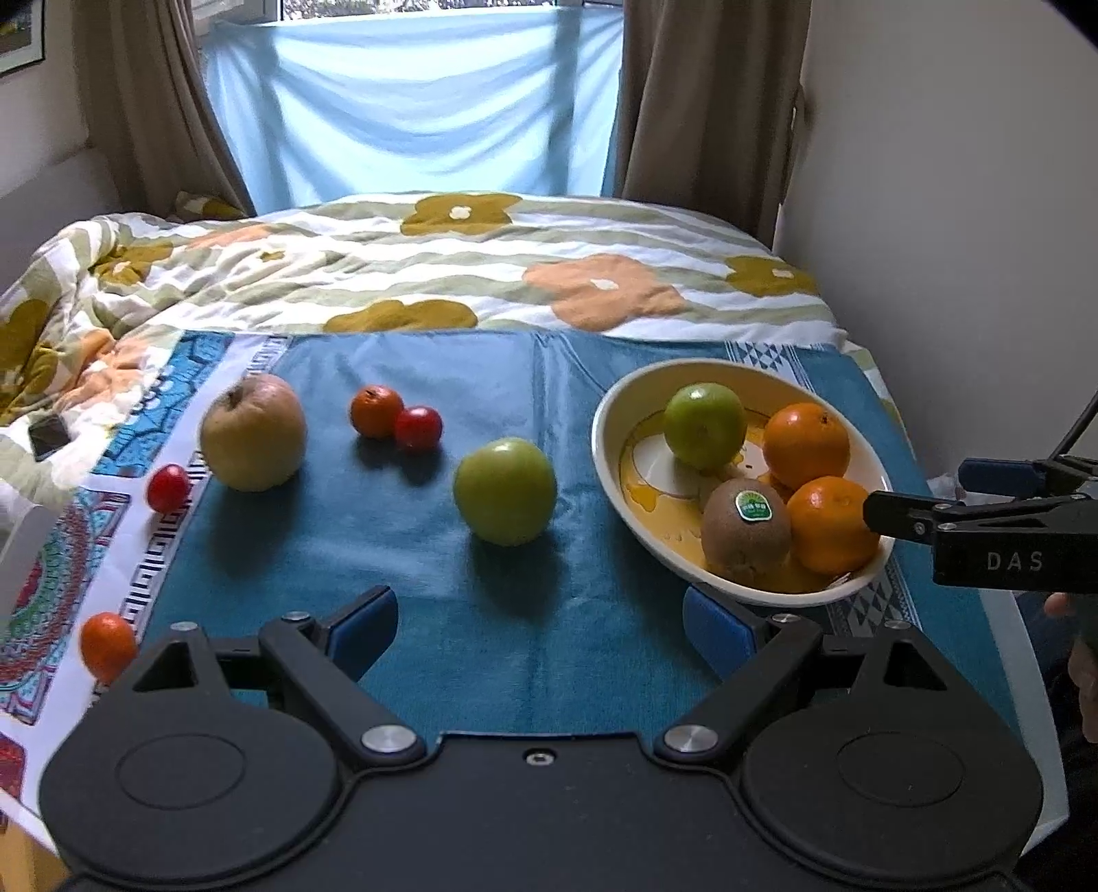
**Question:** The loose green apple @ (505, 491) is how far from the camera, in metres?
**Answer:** approx. 0.250 metres

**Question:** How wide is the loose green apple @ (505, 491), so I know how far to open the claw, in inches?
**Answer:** approx. 2.1 inches

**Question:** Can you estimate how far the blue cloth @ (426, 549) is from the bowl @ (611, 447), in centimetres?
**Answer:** approx. 12.3 centimetres

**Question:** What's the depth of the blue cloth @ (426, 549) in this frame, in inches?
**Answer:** approx. 10.7 inches

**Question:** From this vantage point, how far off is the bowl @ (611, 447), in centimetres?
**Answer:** approx. 30.3 centimetres

